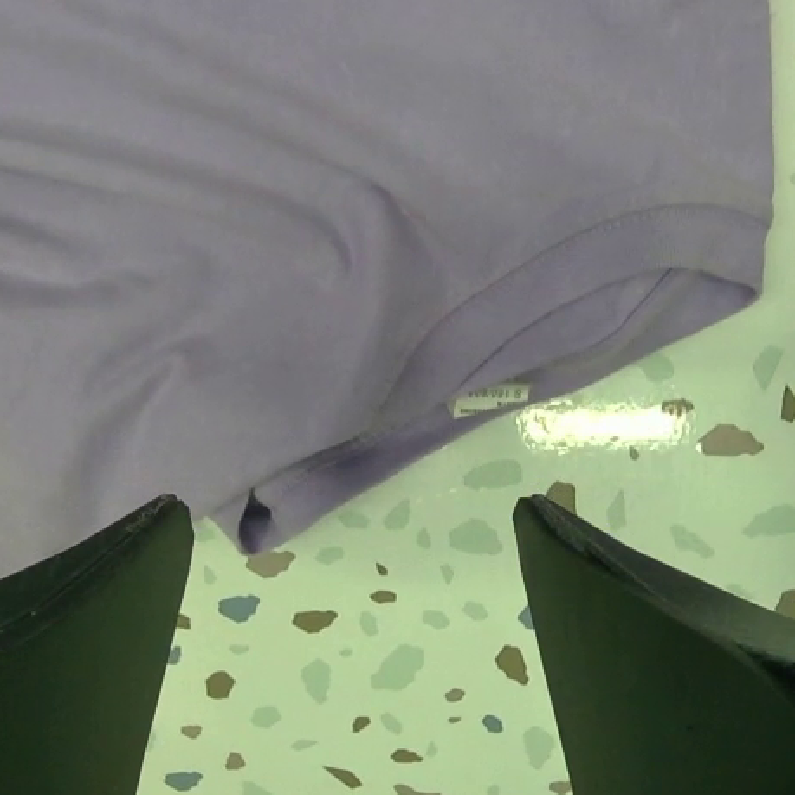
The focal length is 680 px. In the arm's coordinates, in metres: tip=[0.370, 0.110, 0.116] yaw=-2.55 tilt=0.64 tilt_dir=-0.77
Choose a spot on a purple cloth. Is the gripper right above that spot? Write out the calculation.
Purple cloth: pixel (125, 252)
Where the gripper would land: (396, 406)
Gap right in the image ≈ -0.098 m
Gap up in the image ≈ 0.055 m
Image right, in the arm's axes = (cos(yaw), sin(yaw)) = (cos(-2.55), sin(-2.55)) = (-0.830, -0.558)
Image up, in the arm's axes = (-sin(yaw), cos(yaw)) = (0.558, -0.830)
Move = gap right × image right + gap up × image up = -0.098 × (-0.830, -0.558) + 0.055 × (0.558, -0.830) = (0.112, 0.009) m
Goal = tip + move = (0.370, 0.110) + (0.112, 0.009) = (0.482, 0.119) m
Length of the move = √(0.112² + 0.009²) = 0.112 m
Lined up (within 0.02 m)? 0.112 ≥ 0.02, so no
